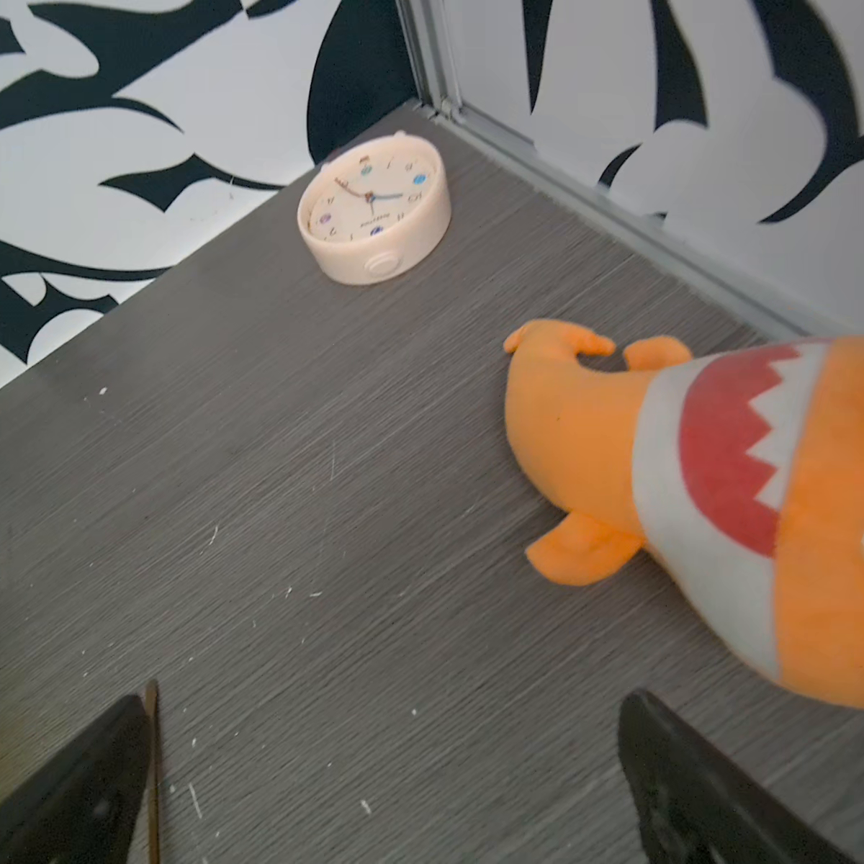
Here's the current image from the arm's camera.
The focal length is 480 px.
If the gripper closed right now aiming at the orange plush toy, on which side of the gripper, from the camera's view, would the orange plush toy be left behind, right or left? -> right
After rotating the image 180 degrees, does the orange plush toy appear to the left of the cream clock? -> yes
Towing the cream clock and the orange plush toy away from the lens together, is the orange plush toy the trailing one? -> yes
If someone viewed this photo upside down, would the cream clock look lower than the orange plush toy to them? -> yes
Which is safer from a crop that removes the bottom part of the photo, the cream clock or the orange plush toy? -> the cream clock
